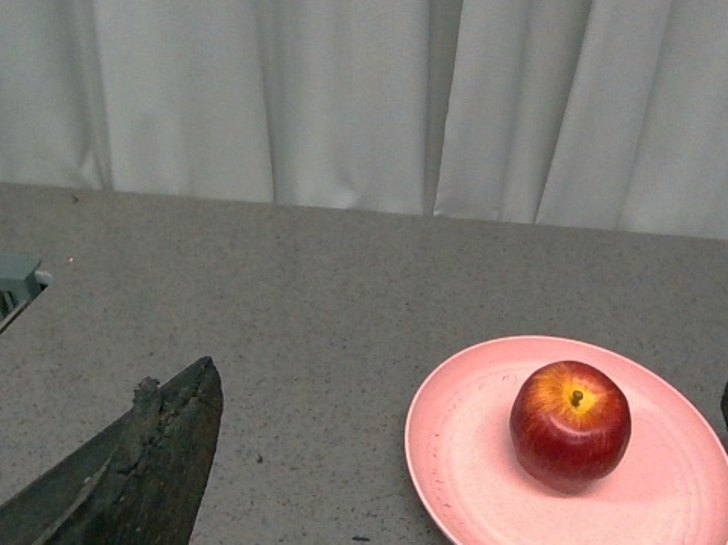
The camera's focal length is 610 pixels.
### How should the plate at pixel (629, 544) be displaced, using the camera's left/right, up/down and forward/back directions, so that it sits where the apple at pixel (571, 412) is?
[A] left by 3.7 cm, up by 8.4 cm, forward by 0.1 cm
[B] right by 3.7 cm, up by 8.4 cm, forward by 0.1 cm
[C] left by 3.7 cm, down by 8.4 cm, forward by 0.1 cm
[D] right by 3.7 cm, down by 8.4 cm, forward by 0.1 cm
A

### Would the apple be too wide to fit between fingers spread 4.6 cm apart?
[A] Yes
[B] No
A

